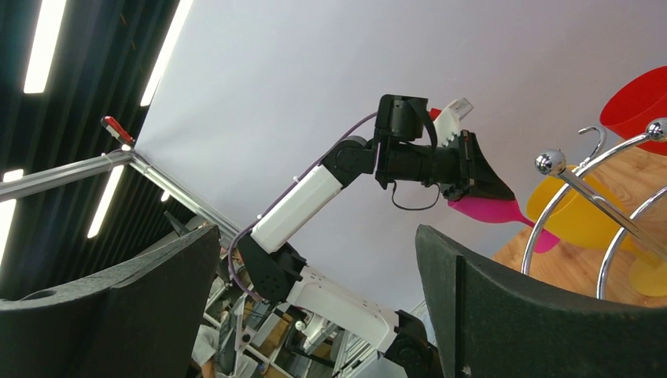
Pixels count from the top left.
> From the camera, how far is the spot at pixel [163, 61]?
259.5 cm or so.
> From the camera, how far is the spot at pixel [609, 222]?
38.0 cm or so.
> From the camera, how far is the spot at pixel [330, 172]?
51.8 cm or so.
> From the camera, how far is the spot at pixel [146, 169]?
97.2 cm or so.
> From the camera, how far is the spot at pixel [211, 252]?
13.9 cm or so.
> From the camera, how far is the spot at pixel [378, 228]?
88.2 cm or so.
